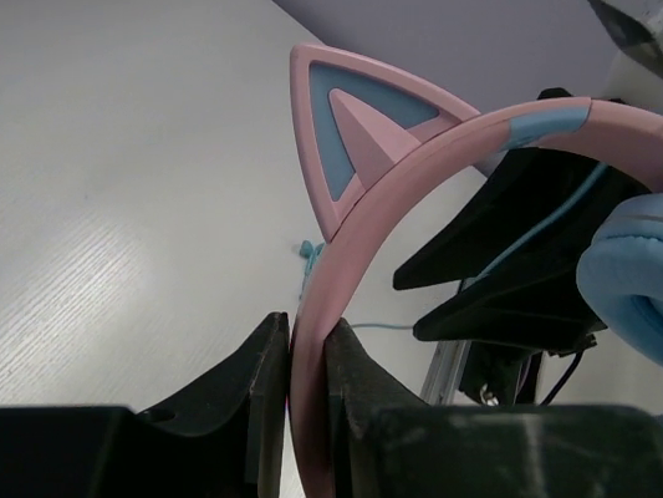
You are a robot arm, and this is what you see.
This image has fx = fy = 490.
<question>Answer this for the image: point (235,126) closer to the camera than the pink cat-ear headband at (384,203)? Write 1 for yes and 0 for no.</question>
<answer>0</answer>
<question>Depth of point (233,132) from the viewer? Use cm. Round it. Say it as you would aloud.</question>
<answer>Fifty-seven centimetres</answer>
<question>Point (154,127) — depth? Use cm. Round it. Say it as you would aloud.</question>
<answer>Fifty-two centimetres</answer>
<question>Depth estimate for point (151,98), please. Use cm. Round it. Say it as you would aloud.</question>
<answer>Fifty-three centimetres</answer>
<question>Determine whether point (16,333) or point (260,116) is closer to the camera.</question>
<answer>Point (16,333)</answer>
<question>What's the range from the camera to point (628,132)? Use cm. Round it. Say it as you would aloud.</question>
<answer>Fourteen centimetres</answer>
